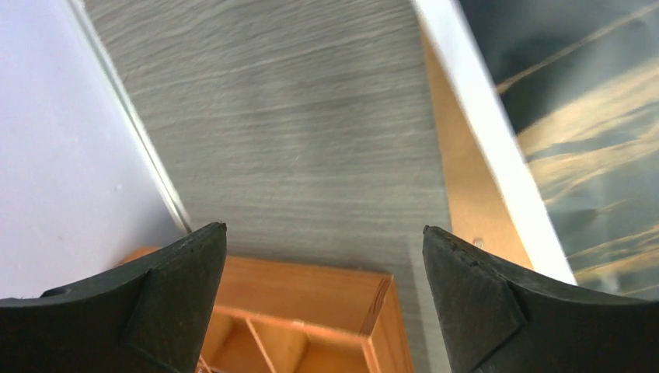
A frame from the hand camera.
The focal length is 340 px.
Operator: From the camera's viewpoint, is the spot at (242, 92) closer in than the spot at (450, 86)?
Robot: No.
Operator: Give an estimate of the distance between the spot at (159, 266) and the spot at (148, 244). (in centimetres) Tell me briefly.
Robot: Roughly 28 cm.
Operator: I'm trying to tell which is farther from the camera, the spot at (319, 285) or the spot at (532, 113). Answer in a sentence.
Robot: The more distant is the spot at (319, 285).
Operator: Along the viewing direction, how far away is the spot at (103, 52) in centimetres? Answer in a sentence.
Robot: It's 22 cm away.
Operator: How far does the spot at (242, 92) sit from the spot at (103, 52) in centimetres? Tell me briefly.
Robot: approx 11 cm
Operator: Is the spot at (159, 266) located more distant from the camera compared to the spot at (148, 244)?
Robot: No.
